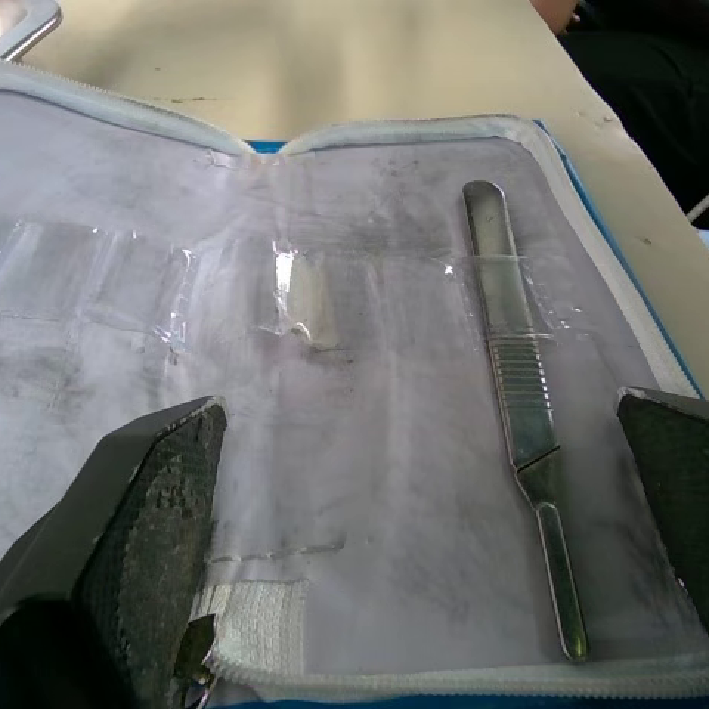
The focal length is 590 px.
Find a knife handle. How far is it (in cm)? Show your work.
Position in the image: (566, 604)
Edge pixels: (544, 504), (578, 660)
Size in the image = √((578 - 544)² + (660 - 504)²) = 160 px
Physical size ≈ 2.3 cm
Distance = focal length · physical size / size in the image = 590 · 2.3 / 160 = 8.5 cm
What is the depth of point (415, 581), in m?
0.085
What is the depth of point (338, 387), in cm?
11.0
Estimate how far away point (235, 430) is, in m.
0.101
